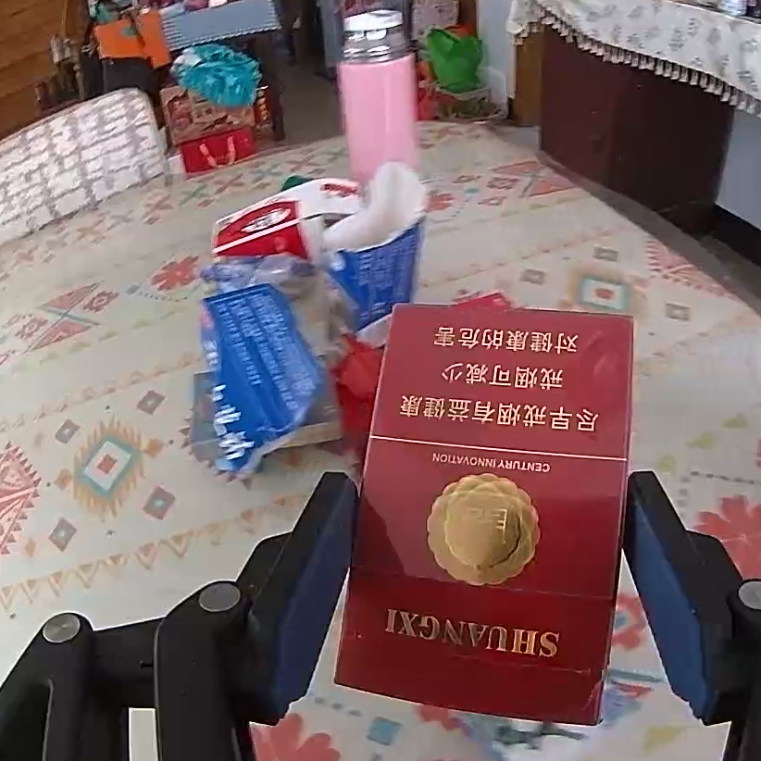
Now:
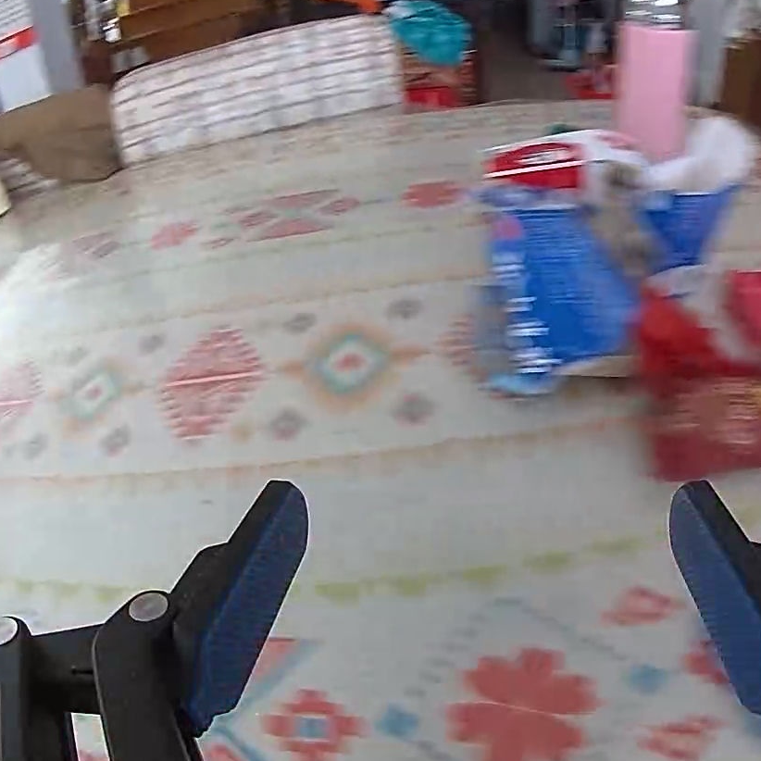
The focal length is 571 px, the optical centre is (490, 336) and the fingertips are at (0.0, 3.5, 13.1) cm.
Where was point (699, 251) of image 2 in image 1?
[404, 294]
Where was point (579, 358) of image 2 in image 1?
[271, 437]
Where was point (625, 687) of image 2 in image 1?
[369, 741]
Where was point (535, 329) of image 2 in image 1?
[228, 416]
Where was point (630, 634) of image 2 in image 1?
[362, 691]
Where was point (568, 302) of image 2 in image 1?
[259, 382]
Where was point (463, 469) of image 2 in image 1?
[201, 554]
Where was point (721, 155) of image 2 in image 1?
[398, 199]
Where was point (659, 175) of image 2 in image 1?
[335, 235]
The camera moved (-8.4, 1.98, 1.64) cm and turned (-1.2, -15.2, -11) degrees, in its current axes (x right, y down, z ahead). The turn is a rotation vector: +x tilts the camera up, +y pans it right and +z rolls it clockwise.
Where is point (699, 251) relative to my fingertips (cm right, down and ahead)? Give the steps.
Same point in image 1: (404, 294)
Lens distortion: too large to triangulate
Estimated depth: about 33.4 cm
Right of the camera: about 12.9 cm
Down from the camera: about -5.3 cm
Offset = (right, down, depth) - fingertips = (12.9, -5.3, 33.4) - (0.0, 3.5, 13.1) = (12.9, -8.8, 20.3) cm
Between the fingers? no
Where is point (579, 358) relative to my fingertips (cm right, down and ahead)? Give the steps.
Same point in image 1: (271, 437)
Lens distortion: too large to triangulate
Estimated depth: about 27.7 cm
Right of the camera = (x - centre x) * depth / focal length = (579 - 490) * 27.7 / 571 = 4.3 cm
Down from the camera = (y - centre y) * depth / focal length = (358 - 336) * 27.7 / 571 = 1.1 cm
Offset = (right, down, depth) - fingertips = (4.3, 1.1, 27.7) - (0.0, 3.5, 13.1) = (4.3, -2.4, 14.6) cm
Between the fingers? no
